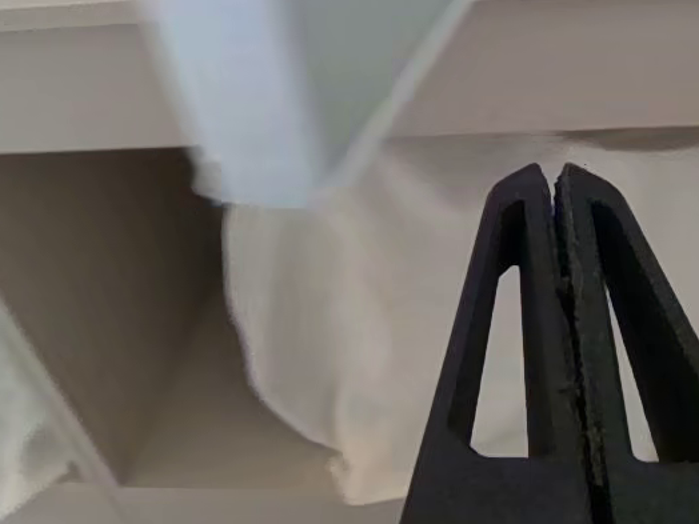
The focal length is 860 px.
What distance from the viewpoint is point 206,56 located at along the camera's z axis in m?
0.255

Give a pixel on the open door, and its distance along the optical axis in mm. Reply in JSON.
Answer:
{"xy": [224, 26], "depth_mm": 247}

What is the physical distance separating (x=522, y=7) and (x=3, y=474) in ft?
2.308

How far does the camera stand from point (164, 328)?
956mm

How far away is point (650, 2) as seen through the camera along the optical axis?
435 mm

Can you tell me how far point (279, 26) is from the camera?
0.797ft

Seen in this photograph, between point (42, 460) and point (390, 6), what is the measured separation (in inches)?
28.27

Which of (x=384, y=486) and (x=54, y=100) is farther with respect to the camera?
(x=384, y=486)

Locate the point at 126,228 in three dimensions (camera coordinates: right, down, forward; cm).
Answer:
(-21.3, -3.4, 88.6)

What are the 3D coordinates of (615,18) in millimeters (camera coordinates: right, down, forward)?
(142, -131, 445)

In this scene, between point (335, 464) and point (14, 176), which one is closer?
point (14, 176)

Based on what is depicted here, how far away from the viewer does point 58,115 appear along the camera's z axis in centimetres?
57.3

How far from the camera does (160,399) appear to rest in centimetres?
94.1

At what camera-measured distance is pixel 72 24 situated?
1.693 ft

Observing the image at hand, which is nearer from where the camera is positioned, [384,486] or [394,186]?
[394,186]

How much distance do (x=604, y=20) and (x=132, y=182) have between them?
0.570 meters

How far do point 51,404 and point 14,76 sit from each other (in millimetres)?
342

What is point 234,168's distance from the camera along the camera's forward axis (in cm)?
27.8
